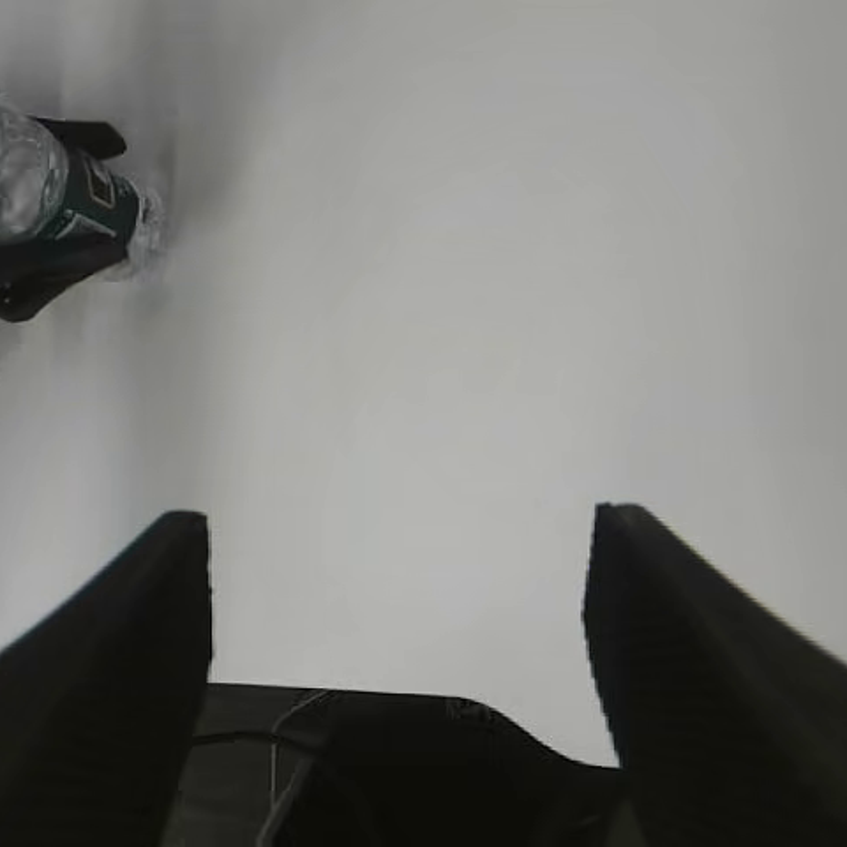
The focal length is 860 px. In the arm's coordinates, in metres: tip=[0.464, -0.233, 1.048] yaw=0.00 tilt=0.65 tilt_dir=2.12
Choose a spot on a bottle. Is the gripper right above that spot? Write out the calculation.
Bottle: pixel (7, 177)
Going straight down, the gripper lands at: (618, 514)
Gap right in the picture ≈ -0.231 m
Gap up in the picture ≈ 0.143 m
Picture right, in the arm's axes = (cos(yaw), sin(yaw)) = (cos(0.00), sin(0.00)) = (1.000, 0.000)
Picture up, in the arm's axes = (-sin(yaw), cos(yaw)) = (0.000, 1.000)
Move = gap right × picture right + gap up × picture up = -0.231 × (1.000, 0.000) + 0.143 × (0.000, 1.000) = (-0.231, 0.143) m
New position = tip + move = (0.464, -0.233) + (-0.231, 0.143) = (0.233, -0.090) m
Length of the move = √((-0.231)² + 0.143²) = 0.272 m
Lined up (within 0.02 m)? 0.272 ≥ 0.02, so no
